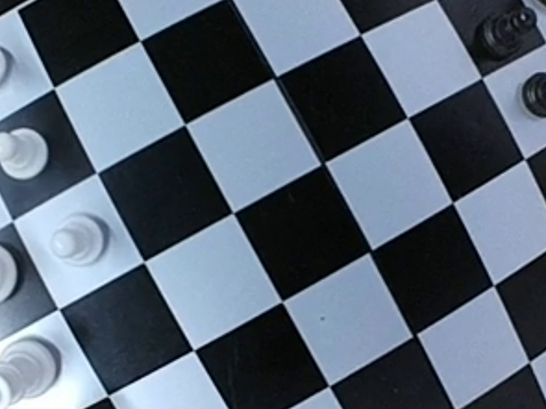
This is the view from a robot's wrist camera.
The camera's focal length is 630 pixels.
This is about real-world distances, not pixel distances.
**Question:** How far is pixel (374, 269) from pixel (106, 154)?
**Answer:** 0.092 m

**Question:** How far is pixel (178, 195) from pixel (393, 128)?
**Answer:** 0.072 m

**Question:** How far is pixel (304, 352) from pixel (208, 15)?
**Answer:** 0.112 m

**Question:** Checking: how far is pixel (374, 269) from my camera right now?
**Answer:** 0.198 m

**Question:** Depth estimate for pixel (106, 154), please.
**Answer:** 0.192 m

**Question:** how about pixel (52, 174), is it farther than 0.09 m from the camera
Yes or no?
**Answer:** yes

